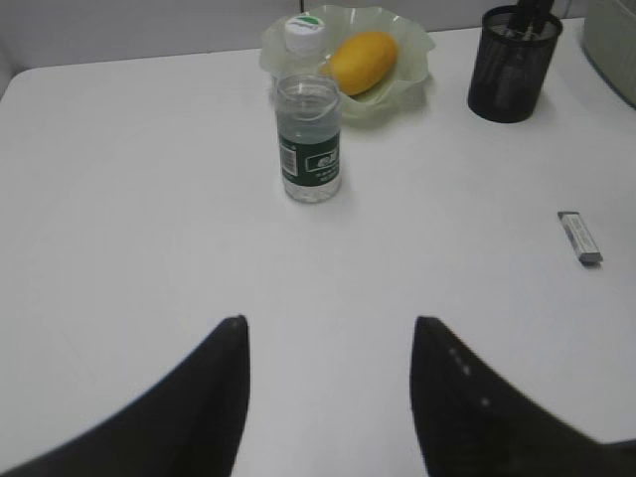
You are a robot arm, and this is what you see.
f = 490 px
required lateral move for the rectangular eraser located at 588,253:
right
lateral and vertical gripper move to the bottle located at 308,94:
left 1.3 centimeters; up 2.8 centimeters
jaw tips to the rectangular eraser located at 588,253 forward along the approach axis:
28.9 centimeters
